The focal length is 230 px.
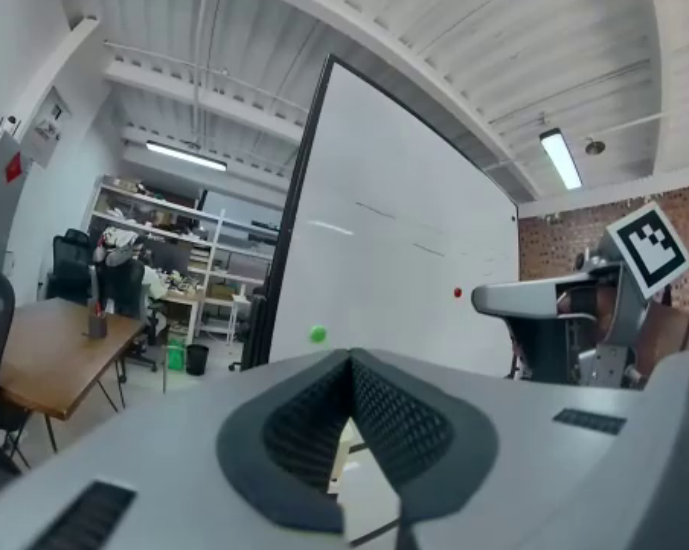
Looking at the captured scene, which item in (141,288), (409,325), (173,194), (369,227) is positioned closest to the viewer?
(369,227)

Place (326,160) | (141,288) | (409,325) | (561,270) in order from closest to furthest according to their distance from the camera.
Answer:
1. (326,160)
2. (409,325)
3. (141,288)
4. (561,270)

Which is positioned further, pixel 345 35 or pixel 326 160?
pixel 345 35

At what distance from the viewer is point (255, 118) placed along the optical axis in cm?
237.2

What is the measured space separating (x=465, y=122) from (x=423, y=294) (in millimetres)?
2284

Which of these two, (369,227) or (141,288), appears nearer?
(369,227)

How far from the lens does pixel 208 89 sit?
2016 mm

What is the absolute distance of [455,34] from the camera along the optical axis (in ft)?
3.665

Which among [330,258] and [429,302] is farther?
[429,302]

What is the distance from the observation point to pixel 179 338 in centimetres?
280.9

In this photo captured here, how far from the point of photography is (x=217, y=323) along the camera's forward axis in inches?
165.67

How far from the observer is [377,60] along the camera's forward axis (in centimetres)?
153.9

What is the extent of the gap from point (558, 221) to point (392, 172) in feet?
13.649

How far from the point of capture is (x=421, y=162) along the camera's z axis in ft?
2.159

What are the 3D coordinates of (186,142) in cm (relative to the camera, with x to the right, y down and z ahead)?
(-296.3, -232.8, 331.2)

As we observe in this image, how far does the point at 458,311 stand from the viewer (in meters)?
0.770

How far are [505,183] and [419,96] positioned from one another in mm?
2337

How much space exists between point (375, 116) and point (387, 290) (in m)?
0.488

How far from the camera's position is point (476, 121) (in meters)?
1.859

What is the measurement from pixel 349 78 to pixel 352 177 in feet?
1.035

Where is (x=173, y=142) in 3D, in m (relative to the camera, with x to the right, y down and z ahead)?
(-3.270, -2.347, 3.273)

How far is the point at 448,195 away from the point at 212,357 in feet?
11.650

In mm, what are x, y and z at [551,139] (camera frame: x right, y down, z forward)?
(2007, -1215, 1495)
